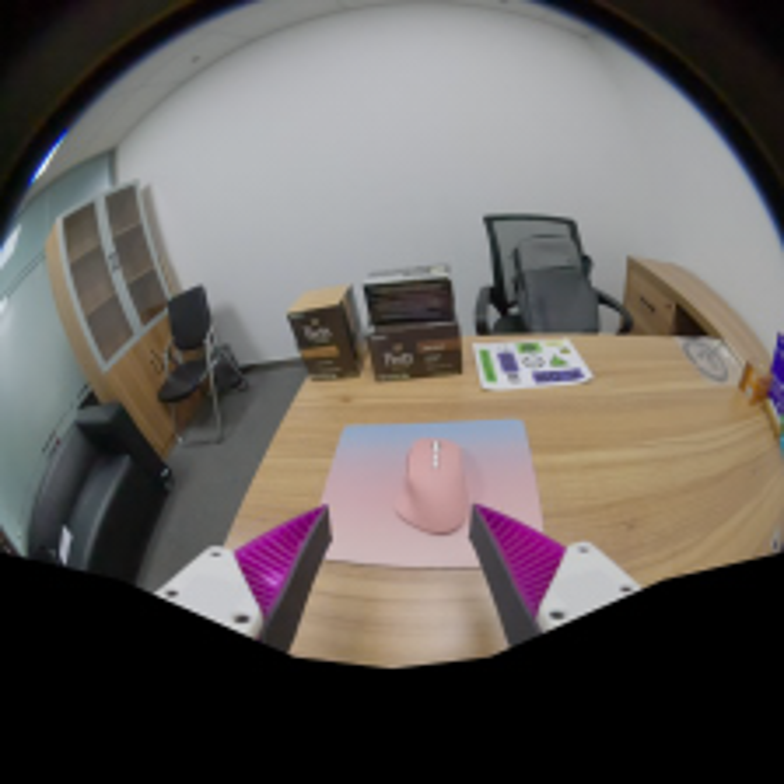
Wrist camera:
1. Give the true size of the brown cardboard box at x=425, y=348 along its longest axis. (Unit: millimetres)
137 millimetres
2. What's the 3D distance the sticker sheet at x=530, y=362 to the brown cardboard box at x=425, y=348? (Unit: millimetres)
192 millimetres
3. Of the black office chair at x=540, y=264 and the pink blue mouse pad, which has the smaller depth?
the pink blue mouse pad
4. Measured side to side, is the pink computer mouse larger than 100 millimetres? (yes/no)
no
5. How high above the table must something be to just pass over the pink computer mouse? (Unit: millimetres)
43 millimetres
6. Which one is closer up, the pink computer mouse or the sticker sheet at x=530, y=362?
the pink computer mouse
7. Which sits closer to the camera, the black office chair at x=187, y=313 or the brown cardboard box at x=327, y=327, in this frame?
the brown cardboard box
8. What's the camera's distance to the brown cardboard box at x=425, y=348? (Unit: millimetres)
487 millimetres
